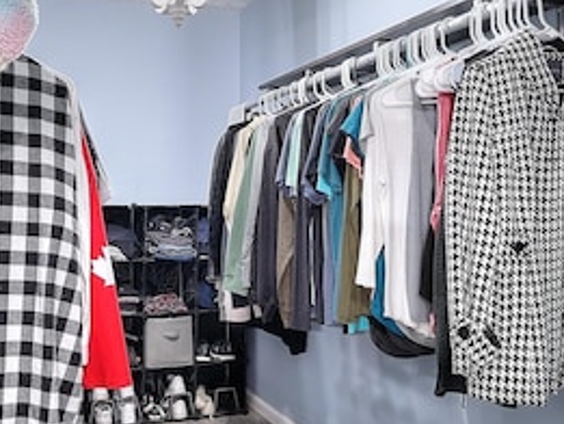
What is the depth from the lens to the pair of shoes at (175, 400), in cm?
410.2
